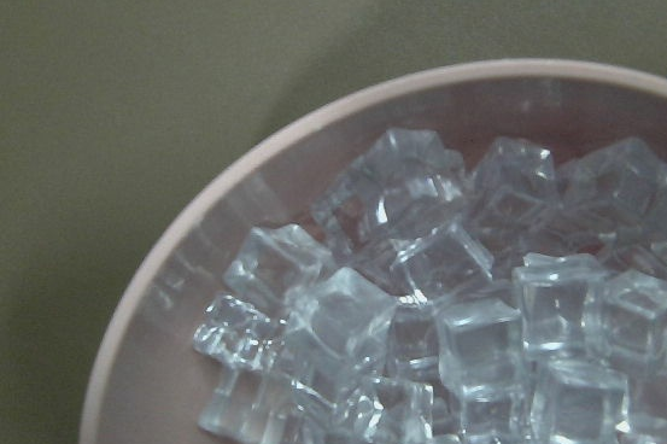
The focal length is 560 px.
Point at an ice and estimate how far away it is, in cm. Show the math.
Pixel: (282, 260)
Endpoints: (250, 301), (305, 232)
Size in the image = √((305 - 250)² + (301 - 232)²) = 88 px
Actual size ≈ 2.5 cm
Depth = focal length × actual size / size in the image = 560 × 2.5 / 88 = 15.9 cm
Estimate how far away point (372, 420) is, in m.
0.17
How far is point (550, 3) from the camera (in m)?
0.20
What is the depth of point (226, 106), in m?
0.21
